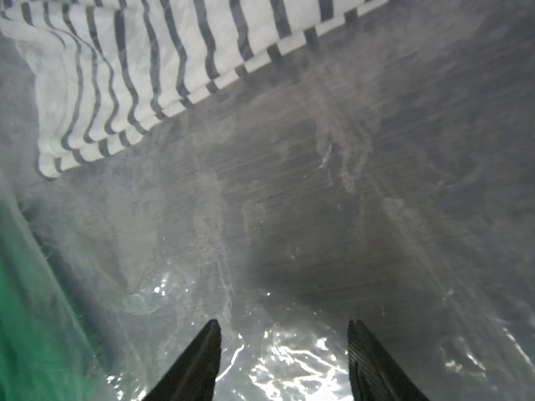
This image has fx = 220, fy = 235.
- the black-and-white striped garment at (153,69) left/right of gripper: left
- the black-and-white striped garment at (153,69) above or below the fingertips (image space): above
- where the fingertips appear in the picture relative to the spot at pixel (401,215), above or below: below
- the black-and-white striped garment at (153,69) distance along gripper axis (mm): 86
